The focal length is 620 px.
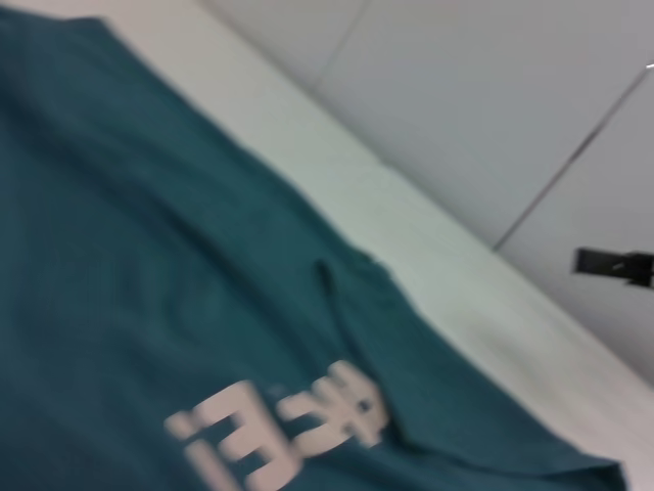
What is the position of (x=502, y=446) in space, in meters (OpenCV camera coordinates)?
(0.125, 0.135, 0.431)

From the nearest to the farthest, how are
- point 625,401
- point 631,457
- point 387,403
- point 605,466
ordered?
1. point 387,403
2. point 605,466
3. point 631,457
4. point 625,401

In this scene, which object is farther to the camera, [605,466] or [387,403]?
[605,466]

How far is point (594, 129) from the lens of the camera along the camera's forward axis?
79.5cm

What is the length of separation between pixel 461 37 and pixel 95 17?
0.48 meters

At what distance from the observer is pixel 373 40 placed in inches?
36.56

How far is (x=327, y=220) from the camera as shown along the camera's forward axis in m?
0.56

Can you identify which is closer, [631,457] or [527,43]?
[631,457]

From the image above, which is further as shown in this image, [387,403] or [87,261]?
[387,403]

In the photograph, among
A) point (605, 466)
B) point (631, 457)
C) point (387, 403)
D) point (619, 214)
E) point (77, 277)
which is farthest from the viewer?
point (619, 214)

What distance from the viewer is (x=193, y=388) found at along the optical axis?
302mm

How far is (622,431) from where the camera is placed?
590 millimetres

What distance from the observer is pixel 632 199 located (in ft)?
2.57

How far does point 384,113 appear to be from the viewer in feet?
3.06

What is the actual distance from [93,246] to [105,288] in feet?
0.12

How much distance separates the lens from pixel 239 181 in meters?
0.54

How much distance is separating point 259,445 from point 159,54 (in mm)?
541

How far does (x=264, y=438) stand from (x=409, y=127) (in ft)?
2.26

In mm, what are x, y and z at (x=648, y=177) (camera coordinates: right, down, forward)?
(402, -89, 771)

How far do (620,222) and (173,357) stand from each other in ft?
2.19

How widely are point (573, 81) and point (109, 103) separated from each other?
58.0 centimetres

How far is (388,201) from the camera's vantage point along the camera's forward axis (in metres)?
0.76

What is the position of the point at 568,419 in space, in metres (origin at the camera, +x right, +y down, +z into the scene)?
(0.213, 0.146, 0.539)
